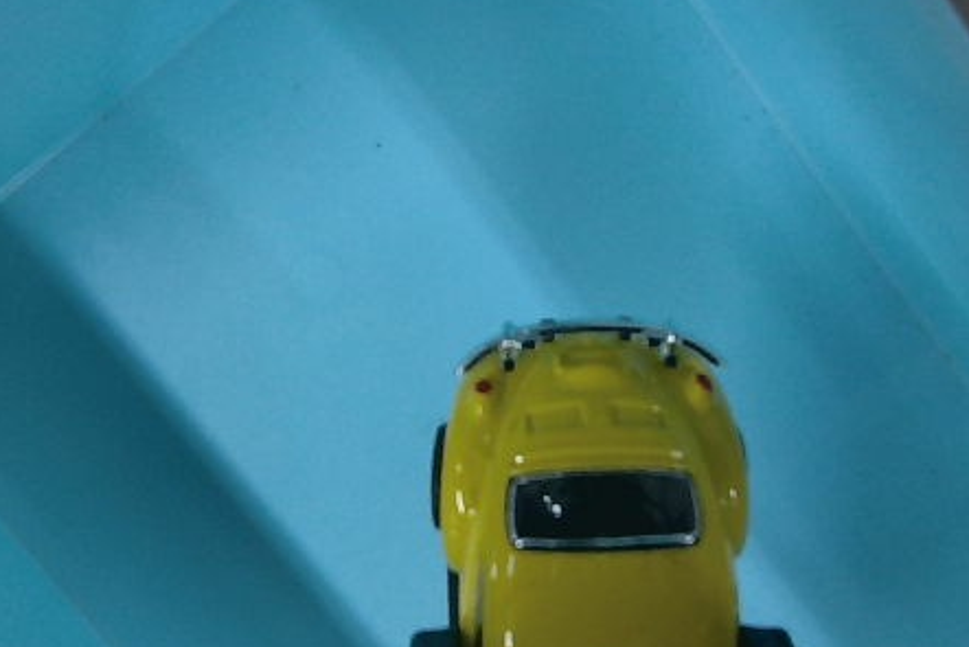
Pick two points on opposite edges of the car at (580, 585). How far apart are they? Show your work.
True span ~ 4.2 cm
Opposite edges: (452, 585), (735, 585)
Span in pixels = 735 - 452 = 283 px
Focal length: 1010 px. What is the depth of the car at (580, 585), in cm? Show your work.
Depth = focal length * true span / span in pixels = 1010 * 4.2 / 283 = 15.0 cm
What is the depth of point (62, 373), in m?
0.26
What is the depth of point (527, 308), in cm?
25.1
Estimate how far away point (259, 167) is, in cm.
24.8
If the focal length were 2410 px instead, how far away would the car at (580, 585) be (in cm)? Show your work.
Depth = focal length * true span / span in pixels = 2410 * 4.2 / 283 = 35.8 cm
